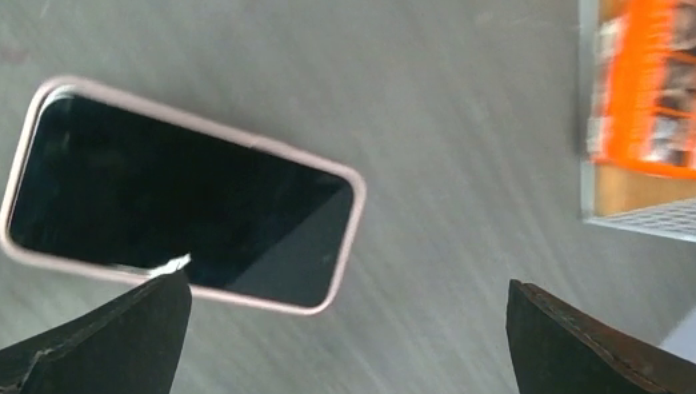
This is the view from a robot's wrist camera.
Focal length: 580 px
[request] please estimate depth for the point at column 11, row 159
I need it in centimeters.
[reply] around 23.7 cm
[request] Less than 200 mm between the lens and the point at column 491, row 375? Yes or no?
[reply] no
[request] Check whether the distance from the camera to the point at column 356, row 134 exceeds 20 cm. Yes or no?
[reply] yes
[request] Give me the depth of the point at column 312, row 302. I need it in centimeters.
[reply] around 28.6 cm
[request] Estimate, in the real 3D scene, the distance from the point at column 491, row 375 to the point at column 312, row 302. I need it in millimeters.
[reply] around 140 mm
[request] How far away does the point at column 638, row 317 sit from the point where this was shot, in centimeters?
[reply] around 40.3 cm
